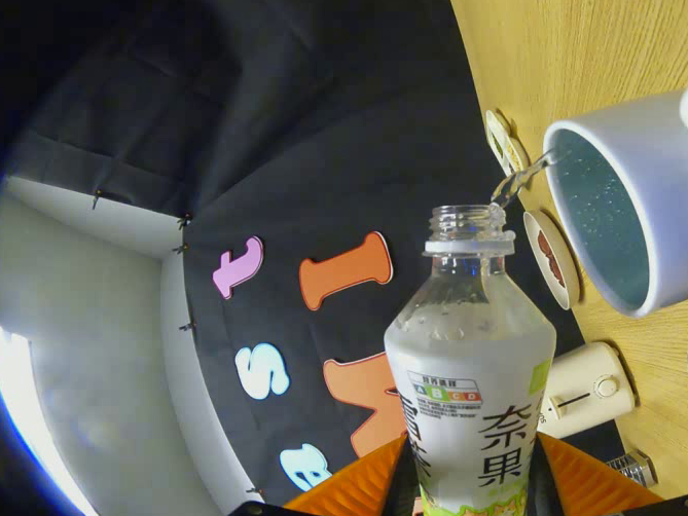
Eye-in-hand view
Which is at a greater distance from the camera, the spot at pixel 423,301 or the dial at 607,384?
Farther: the dial at 607,384
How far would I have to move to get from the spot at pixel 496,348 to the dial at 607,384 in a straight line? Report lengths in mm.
Approximately 419 millimetres.
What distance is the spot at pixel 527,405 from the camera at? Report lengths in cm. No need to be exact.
Looks like 8 centimetres.
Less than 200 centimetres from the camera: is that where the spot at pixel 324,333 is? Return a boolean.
True
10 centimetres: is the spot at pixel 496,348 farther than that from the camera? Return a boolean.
False
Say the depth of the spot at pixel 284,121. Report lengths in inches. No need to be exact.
The spot at pixel 284,121 sits about 47 inches away.
